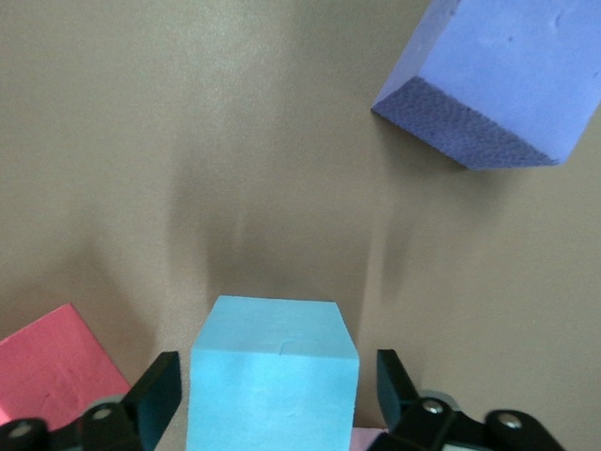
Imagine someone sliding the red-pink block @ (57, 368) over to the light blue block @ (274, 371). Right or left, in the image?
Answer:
Right.
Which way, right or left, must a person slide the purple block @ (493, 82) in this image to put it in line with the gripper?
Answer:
Left.
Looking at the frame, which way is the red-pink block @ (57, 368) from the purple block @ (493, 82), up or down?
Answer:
Down.
